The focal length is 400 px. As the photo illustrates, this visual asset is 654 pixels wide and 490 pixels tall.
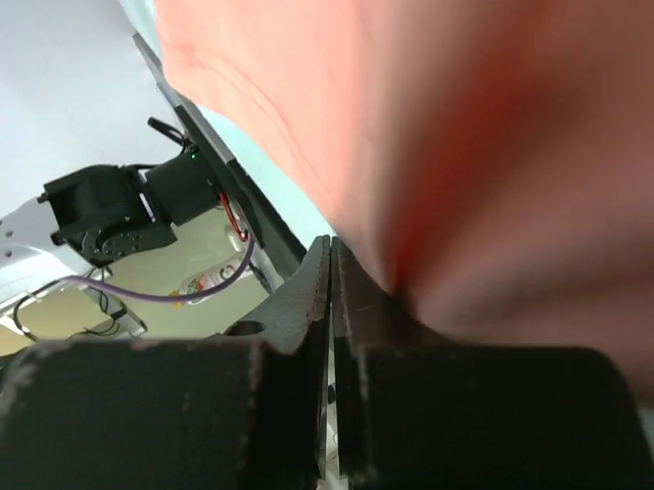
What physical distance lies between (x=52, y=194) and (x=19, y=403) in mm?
410

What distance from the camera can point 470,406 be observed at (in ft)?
0.110

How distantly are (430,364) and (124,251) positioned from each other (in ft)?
1.293

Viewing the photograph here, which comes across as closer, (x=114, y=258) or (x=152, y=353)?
(x=152, y=353)

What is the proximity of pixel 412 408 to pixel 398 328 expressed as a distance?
0.123ft

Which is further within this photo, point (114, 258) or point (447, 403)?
point (114, 258)

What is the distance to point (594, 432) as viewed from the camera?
0.107 ft

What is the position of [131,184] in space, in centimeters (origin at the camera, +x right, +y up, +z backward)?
(-19.7, 5.6, -41.0)

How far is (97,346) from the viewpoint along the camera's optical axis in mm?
37

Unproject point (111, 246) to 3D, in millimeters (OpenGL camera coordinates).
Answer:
(-195, -5, -368)

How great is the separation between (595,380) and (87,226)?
40.1cm

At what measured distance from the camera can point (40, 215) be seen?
35.8 cm

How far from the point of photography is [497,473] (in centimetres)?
3.1

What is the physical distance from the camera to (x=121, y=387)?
1.35 inches

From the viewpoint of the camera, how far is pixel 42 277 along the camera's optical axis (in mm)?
345

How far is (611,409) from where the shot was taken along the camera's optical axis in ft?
0.110

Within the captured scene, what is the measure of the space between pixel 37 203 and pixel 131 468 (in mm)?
415

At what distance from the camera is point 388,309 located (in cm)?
8.1

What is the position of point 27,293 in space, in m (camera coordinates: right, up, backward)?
(-0.252, -0.045, -0.342)
